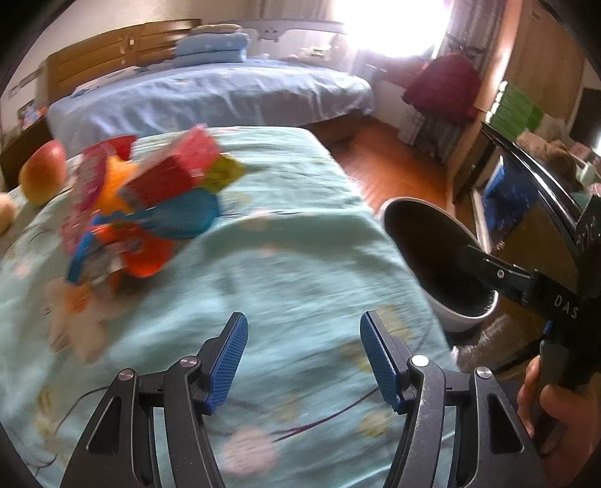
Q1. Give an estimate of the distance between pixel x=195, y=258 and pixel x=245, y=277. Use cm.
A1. 4.0 cm

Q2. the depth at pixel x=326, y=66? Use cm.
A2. 139.8 cm

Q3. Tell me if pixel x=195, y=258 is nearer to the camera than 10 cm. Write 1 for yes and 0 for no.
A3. 0

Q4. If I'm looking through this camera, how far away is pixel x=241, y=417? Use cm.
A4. 9.8 cm

